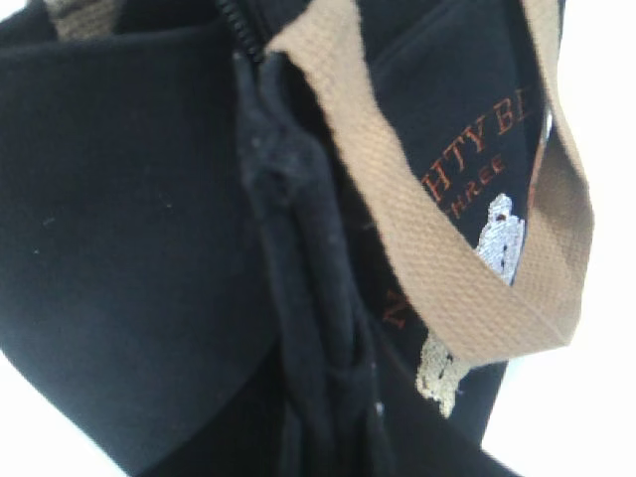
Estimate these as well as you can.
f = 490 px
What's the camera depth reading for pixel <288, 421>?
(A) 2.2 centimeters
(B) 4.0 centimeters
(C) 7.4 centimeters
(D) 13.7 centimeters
C
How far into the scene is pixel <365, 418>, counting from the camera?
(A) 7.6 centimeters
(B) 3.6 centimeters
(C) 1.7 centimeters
A
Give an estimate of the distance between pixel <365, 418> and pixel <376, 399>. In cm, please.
0.6 centimeters
